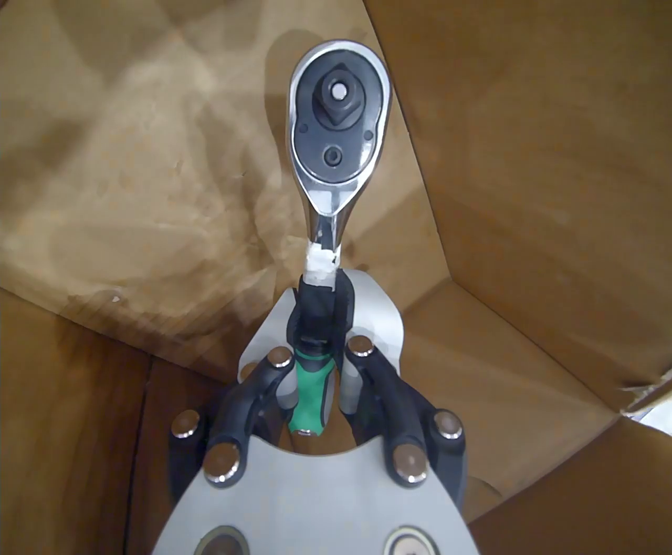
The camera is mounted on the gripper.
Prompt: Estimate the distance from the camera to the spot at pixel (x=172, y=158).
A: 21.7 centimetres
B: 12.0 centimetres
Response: B

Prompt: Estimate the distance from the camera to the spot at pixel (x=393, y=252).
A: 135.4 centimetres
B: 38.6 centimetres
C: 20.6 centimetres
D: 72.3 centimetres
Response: C

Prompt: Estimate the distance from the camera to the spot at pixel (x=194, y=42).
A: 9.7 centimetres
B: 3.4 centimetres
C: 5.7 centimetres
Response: A

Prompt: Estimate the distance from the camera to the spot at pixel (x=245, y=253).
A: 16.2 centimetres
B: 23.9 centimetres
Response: A

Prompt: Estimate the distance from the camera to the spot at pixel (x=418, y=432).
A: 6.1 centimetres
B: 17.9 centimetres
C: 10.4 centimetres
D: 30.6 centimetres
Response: A

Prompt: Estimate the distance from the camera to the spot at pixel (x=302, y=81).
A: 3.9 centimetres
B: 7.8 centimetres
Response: B

